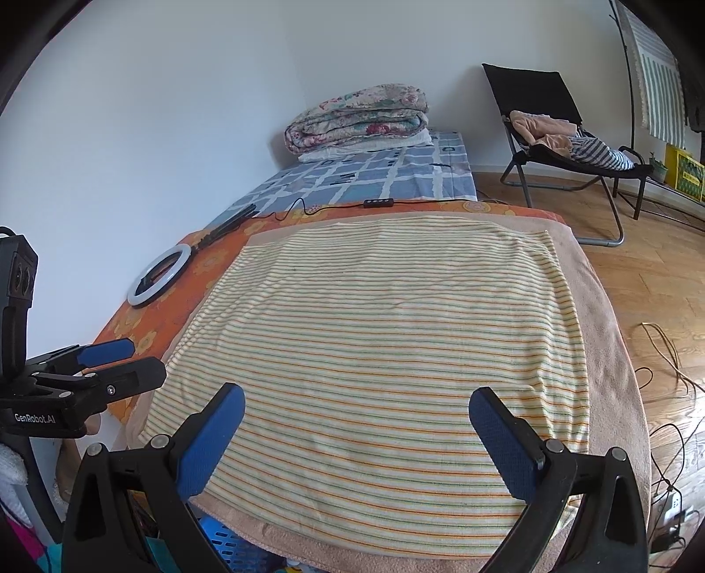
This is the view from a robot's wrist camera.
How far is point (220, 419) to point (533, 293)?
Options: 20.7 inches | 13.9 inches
13.9 inches
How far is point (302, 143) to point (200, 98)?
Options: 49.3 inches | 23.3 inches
23.3 inches
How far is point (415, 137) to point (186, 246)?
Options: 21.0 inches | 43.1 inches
43.1 inches
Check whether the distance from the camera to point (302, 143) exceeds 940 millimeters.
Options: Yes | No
Yes
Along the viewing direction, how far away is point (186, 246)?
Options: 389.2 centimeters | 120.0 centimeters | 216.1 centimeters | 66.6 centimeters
66.6 centimeters
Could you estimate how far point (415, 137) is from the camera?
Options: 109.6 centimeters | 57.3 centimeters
109.6 centimeters
